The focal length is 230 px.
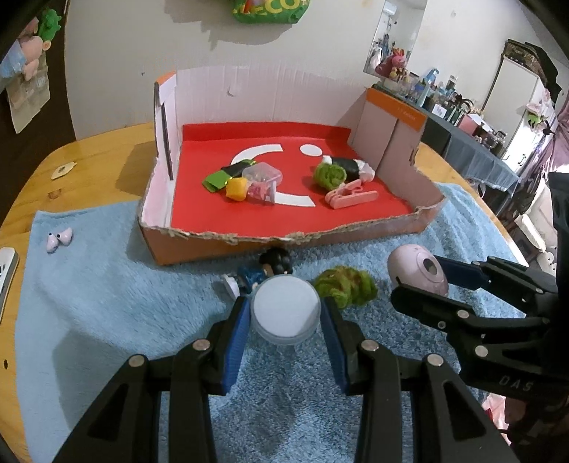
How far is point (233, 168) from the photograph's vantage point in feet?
0.735

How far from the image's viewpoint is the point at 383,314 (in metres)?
0.155

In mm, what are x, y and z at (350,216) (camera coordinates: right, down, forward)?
(64, -15, 213)

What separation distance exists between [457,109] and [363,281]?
5.071ft

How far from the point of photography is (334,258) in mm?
185

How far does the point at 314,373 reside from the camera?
12.0cm

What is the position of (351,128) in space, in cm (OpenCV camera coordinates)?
(10.7, -16.7, 32.5)

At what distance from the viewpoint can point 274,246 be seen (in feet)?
0.504

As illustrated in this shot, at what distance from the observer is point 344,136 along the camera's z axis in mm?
333

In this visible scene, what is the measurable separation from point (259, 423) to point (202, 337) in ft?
0.211

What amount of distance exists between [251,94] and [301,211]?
0.180 meters

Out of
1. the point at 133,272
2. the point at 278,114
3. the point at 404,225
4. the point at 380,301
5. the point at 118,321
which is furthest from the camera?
the point at 278,114

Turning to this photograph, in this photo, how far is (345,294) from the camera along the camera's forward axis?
0.451 ft

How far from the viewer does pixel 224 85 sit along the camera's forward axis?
237 millimetres

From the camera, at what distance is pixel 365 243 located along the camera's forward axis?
0.665 ft

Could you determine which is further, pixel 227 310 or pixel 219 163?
pixel 219 163

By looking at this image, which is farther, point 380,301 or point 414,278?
point 380,301

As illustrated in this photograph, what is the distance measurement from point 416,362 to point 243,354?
0.098 metres

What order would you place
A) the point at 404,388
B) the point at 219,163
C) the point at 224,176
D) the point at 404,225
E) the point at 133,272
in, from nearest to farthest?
the point at 404,388
the point at 133,272
the point at 404,225
the point at 224,176
the point at 219,163

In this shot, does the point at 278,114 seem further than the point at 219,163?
Yes

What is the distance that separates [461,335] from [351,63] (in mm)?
1399

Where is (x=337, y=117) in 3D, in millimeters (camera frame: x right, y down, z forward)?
(81, -176, 308)

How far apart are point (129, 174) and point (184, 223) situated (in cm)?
13.6
